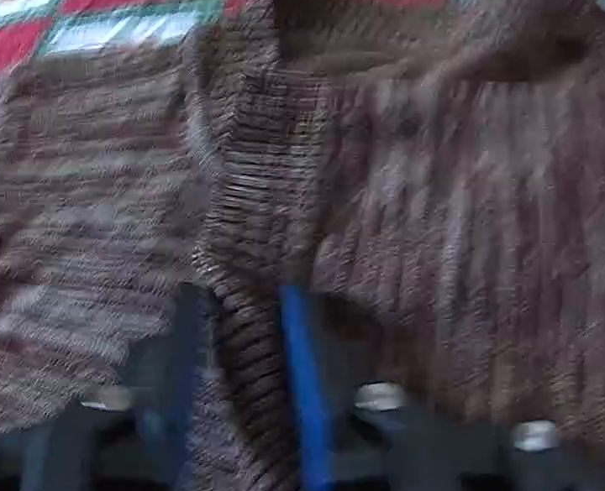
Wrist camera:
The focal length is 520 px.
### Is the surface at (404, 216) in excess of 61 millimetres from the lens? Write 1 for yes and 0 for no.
1

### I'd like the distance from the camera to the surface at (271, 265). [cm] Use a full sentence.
The surface at (271, 265) is at a depth of 13.3 centimetres.

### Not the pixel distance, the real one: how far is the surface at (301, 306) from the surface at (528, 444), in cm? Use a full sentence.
The vector from the surface at (301, 306) to the surface at (528, 444) has a length of 5.7 centimetres.

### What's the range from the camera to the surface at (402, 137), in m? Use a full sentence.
The distance between the lens and the surface at (402, 137) is 0.147 metres.

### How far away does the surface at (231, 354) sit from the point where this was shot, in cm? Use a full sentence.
In camera coordinates, the surface at (231, 354) has a depth of 11.8 centimetres.

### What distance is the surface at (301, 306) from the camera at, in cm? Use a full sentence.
The surface at (301, 306) lies at roughly 11.2 centimetres from the camera.

